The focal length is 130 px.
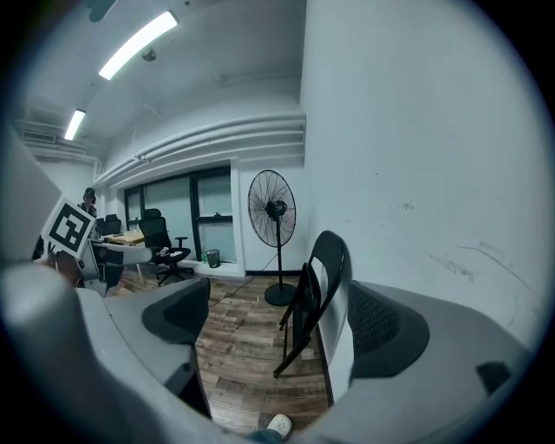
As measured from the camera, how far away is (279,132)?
4.938ft

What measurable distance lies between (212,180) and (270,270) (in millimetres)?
1789

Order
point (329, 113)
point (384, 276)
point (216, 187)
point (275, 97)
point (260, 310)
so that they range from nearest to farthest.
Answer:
point (384, 276)
point (329, 113)
point (260, 310)
point (275, 97)
point (216, 187)

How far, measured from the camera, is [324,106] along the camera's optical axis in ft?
2.039

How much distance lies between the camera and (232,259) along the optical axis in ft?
7.282

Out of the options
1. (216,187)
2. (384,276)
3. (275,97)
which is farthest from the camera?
(216,187)

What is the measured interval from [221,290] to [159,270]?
4.551 feet

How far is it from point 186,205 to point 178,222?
1.347ft

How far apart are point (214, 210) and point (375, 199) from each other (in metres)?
2.338

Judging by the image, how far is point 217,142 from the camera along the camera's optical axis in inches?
62.68

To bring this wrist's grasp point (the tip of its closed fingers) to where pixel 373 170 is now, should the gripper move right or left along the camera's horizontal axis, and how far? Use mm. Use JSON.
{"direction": "right", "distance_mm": 279}

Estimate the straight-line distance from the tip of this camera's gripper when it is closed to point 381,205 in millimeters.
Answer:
347

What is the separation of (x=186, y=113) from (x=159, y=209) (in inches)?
77.88

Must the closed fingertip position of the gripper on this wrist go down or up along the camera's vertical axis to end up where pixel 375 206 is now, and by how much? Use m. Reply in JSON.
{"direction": "up", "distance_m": 0.090}

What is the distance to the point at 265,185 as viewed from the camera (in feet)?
4.304

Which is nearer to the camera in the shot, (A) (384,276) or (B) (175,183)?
(A) (384,276)

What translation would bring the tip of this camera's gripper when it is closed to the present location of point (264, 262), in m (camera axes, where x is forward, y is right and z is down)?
(1.802, -0.205, 0.578)

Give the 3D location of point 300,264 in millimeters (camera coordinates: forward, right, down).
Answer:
(1871, 327, 649)

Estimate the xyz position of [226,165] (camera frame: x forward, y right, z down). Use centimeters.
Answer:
(195.7, -83.0, -88.6)

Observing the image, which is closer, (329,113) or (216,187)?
(329,113)

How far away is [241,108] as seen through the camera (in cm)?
156.0

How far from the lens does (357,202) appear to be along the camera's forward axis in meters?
0.424

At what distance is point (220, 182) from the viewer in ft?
6.931

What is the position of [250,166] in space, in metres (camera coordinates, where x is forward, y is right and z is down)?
(1.775, -0.399, -0.769)

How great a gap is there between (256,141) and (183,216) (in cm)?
189.8

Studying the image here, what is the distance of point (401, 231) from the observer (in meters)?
0.227

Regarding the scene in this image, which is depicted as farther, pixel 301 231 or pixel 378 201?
pixel 301 231
